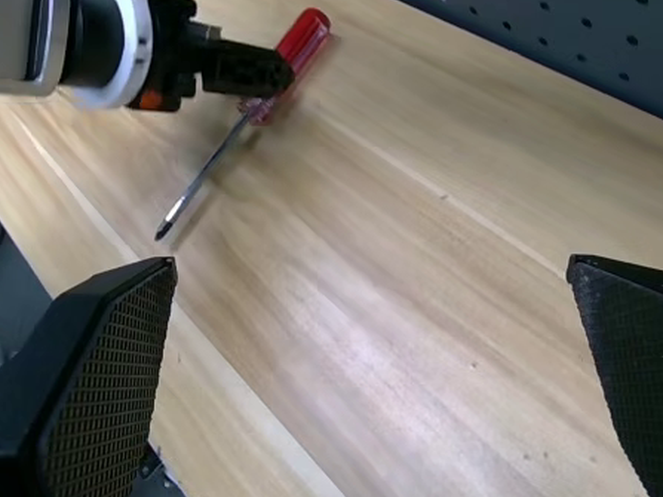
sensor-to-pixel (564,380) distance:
25.2 centimeters
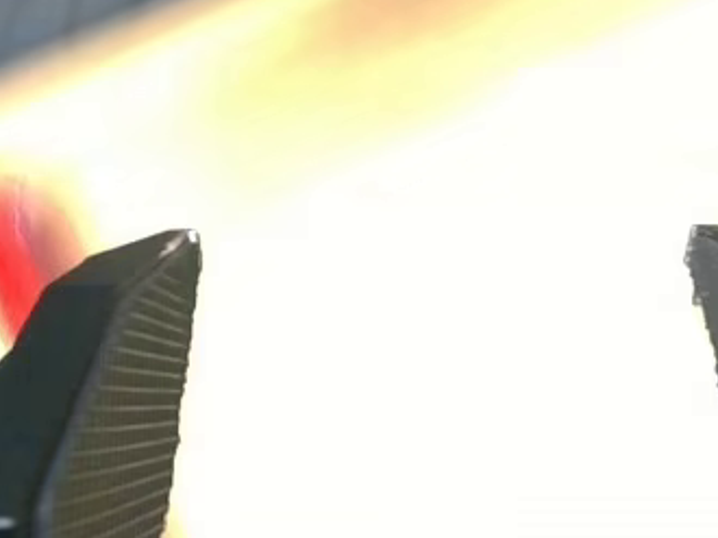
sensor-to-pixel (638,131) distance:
21.2 centimeters
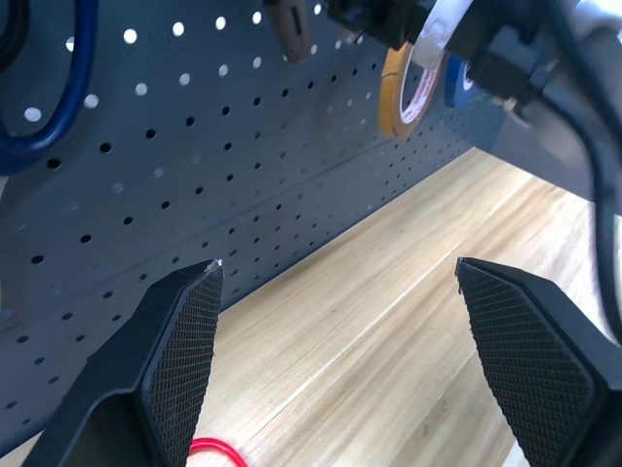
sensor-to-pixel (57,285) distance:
20.6 centimeters
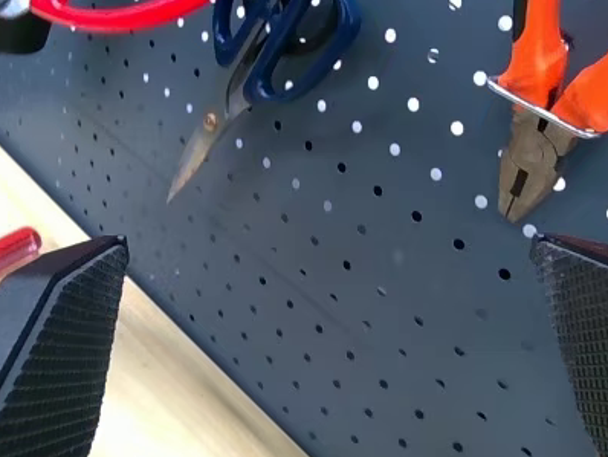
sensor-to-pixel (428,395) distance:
30.5 centimeters
